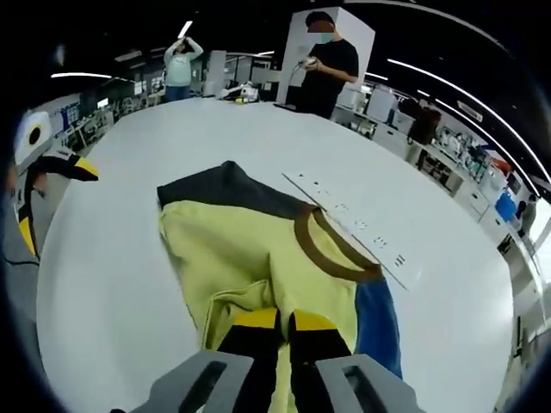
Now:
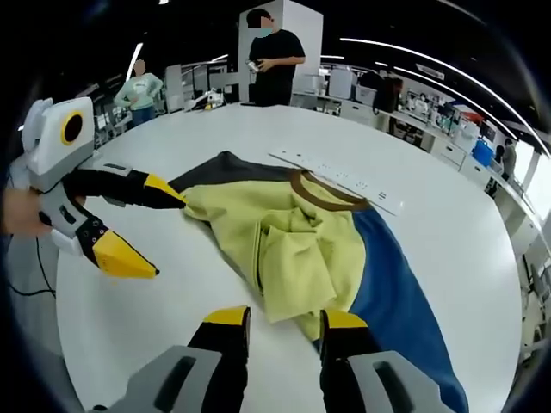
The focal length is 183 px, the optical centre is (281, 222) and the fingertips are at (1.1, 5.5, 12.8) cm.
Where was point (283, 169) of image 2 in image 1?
[293, 200]
